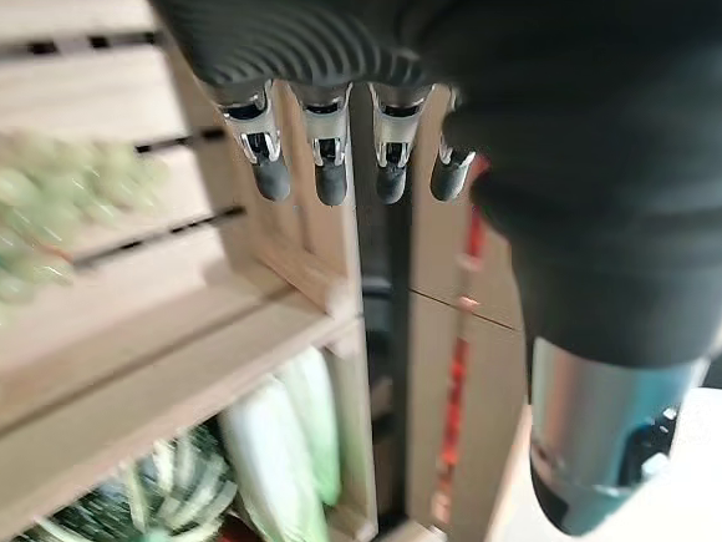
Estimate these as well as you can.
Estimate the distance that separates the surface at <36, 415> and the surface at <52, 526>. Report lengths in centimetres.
Approximately 8.0 centimeters.
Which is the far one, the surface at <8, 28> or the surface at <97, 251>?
The surface at <97, 251> is farther.
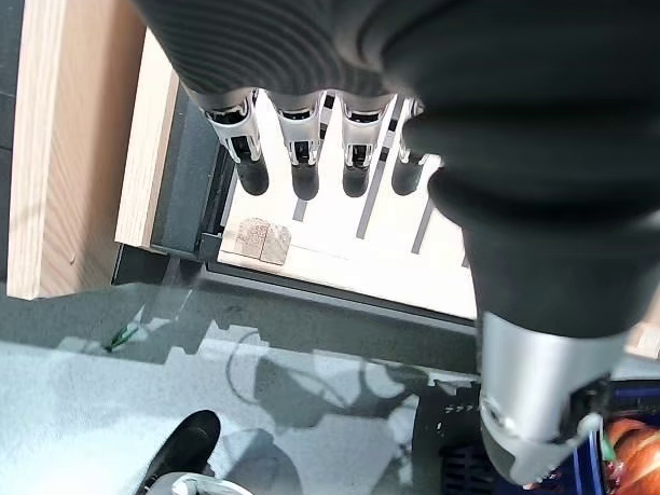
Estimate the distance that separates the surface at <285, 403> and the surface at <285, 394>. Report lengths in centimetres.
Approximately 1.8 centimeters.
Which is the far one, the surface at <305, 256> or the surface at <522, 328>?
The surface at <305, 256> is farther.
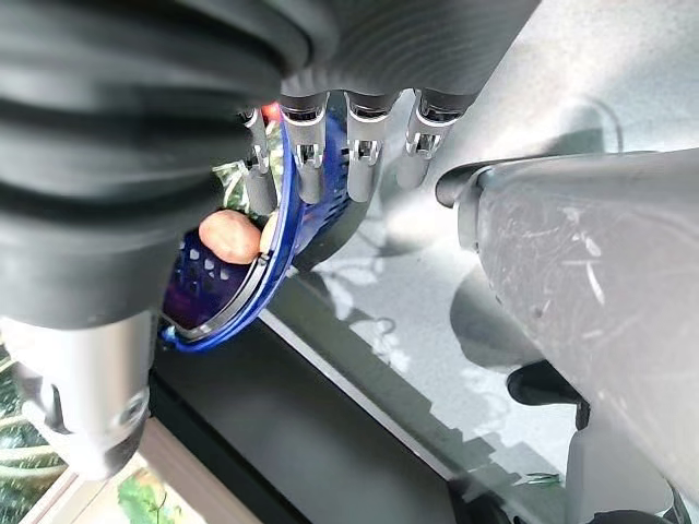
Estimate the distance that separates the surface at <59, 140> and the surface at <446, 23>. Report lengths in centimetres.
Approximately 6.8 centimeters.
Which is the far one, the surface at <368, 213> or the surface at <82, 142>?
The surface at <368, 213> is farther.
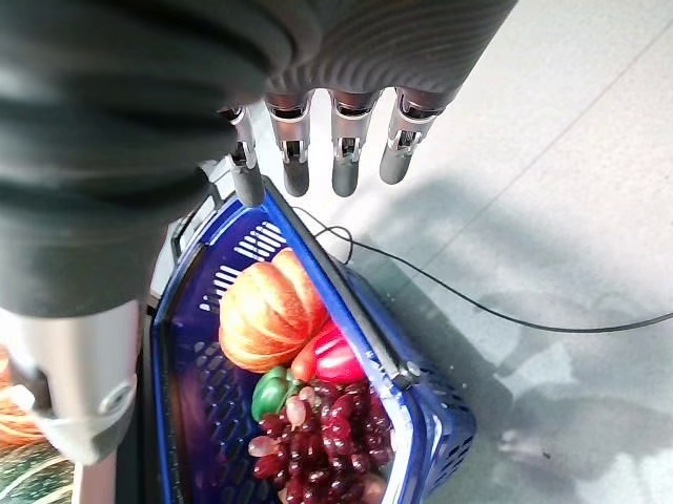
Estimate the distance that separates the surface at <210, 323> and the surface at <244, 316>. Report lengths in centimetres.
Approximately 11.6 centimeters.
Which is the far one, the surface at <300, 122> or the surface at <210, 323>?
The surface at <210, 323> is farther.
